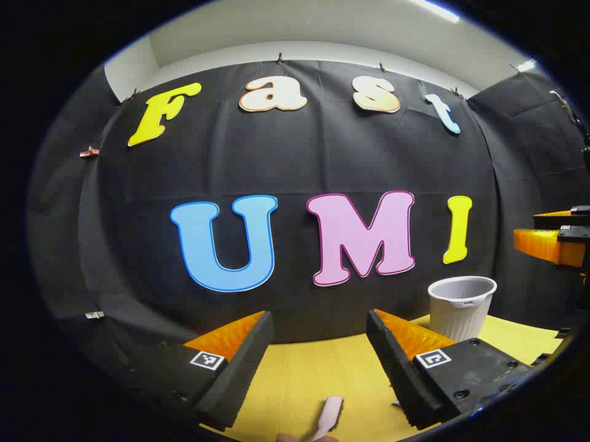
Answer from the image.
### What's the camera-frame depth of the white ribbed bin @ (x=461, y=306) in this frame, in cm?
Its depth is about 31.9 cm.

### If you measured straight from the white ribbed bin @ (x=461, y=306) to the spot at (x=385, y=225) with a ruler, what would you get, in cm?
Straight line: 34.5 cm.

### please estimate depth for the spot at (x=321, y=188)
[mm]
The depth is 489 mm.

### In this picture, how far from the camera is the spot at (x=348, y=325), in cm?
That's 51.6 cm.

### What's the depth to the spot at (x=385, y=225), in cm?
50.5 cm or so.

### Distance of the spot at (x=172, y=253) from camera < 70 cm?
Yes.

